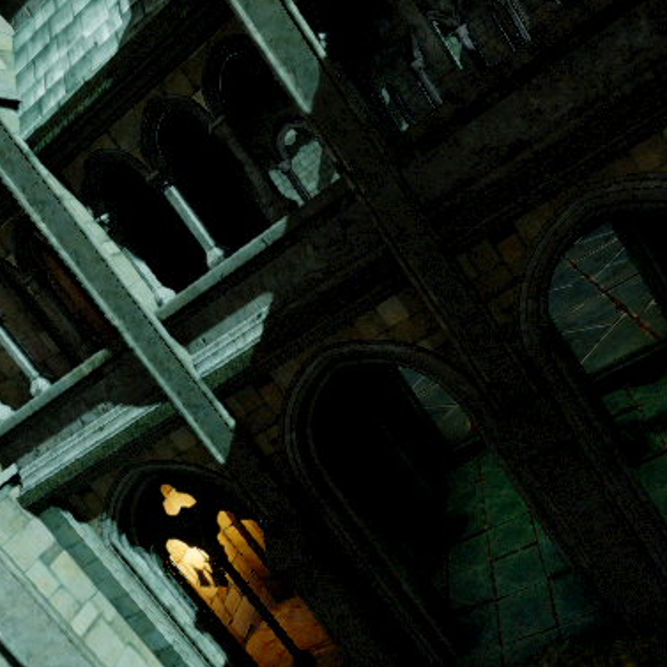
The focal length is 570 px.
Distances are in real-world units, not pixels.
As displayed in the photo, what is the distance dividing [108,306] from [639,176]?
5781mm

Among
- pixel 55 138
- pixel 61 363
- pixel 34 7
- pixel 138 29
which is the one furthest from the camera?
pixel 61 363

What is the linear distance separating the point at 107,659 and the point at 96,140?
6.75m

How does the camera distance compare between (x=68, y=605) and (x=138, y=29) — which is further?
(x=68, y=605)

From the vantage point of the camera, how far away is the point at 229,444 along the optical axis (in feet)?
22.5

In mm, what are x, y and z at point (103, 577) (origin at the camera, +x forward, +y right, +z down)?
(8049, -3268, 3470)

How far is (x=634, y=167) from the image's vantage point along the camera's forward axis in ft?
17.7

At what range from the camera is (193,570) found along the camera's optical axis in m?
9.84

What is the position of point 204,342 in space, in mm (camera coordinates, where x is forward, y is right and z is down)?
(6767, -1545, 106)

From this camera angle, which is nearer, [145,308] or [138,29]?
[138,29]

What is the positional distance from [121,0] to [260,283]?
334 cm

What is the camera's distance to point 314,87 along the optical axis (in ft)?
17.9

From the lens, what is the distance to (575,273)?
18014mm

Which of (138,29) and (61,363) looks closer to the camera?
(138,29)

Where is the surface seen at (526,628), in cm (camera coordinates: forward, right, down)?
(760, 257, 394)

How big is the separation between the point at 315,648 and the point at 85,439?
5.12 m

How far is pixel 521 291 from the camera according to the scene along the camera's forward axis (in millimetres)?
5989

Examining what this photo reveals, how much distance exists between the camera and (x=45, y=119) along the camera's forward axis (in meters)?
6.07

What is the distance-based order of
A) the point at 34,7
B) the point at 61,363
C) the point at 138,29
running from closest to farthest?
the point at 138,29 < the point at 34,7 < the point at 61,363

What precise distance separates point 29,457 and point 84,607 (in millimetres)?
2204

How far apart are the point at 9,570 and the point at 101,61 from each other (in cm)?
592

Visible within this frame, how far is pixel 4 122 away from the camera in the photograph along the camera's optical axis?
6.08 meters

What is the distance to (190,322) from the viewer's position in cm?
672
